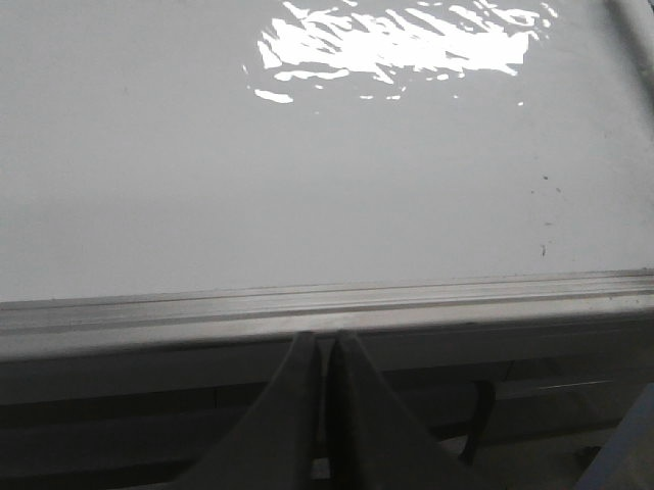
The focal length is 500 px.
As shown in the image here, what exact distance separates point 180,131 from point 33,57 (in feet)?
0.182

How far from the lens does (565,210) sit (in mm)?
210

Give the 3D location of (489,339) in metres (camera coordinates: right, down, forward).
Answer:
(0.062, 0.044, 0.195)

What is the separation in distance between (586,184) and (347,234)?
0.106 m

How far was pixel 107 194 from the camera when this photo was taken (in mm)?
177

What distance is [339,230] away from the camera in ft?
0.625

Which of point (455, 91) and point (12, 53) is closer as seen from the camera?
point (12, 53)

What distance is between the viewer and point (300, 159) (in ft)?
0.630

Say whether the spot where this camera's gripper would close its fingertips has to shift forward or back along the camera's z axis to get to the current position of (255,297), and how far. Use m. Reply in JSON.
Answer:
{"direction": "forward", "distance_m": 0.065}

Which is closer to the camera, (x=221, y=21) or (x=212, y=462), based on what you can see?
(x=212, y=462)

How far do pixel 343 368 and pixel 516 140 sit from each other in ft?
0.500

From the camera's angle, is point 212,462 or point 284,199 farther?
point 284,199

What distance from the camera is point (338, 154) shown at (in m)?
0.195

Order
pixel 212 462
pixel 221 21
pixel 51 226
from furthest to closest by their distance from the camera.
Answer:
pixel 221 21 → pixel 51 226 → pixel 212 462

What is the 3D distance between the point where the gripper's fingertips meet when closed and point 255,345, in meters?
0.063

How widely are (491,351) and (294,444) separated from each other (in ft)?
0.477

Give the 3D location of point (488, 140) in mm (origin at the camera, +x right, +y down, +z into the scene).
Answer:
(67, -35, 209)

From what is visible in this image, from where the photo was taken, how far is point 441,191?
0.201 meters

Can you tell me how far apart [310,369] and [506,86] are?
0.169m

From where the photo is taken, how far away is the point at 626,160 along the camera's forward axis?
0.219 metres

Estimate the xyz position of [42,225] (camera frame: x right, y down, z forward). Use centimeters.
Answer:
(-9.6, 0.0, 17.1)

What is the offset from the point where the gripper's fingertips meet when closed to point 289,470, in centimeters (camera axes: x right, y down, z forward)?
(-0.4, -0.2, -5.2)

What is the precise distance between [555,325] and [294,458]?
16.4cm

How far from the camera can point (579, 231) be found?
210 mm

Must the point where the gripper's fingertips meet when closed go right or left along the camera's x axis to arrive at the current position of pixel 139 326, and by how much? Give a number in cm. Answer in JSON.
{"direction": "left", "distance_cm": 6.2}

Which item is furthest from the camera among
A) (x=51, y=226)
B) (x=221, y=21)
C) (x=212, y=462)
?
(x=221, y=21)

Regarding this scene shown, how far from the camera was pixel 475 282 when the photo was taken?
0.649 ft
